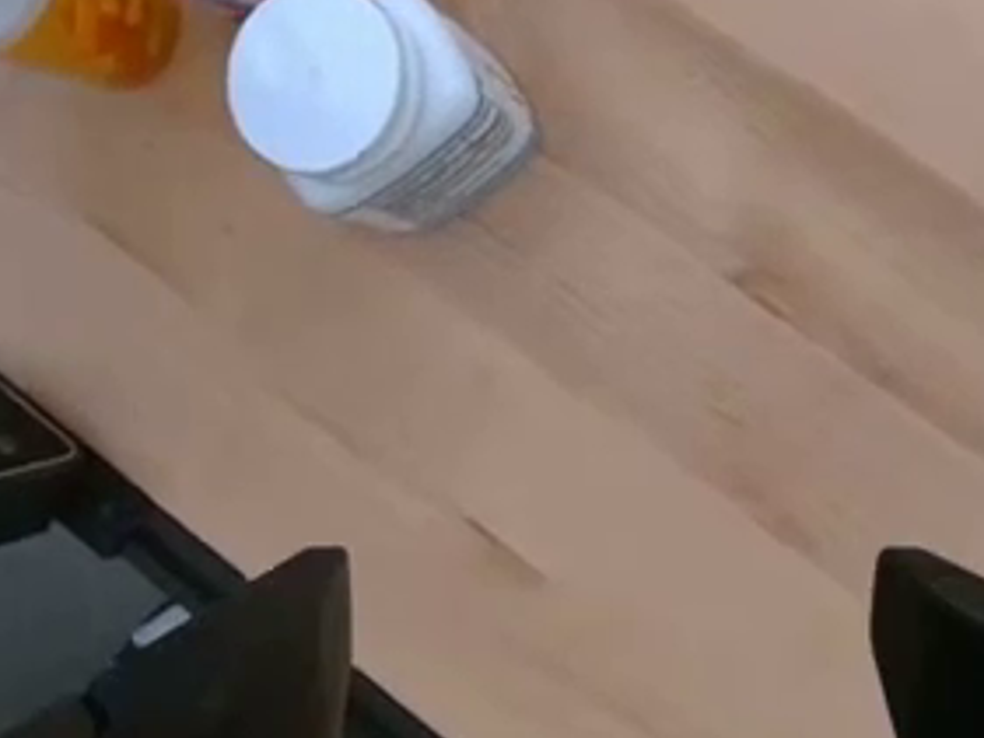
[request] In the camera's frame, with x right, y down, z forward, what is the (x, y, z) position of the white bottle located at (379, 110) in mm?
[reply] (-28, -58, 229)
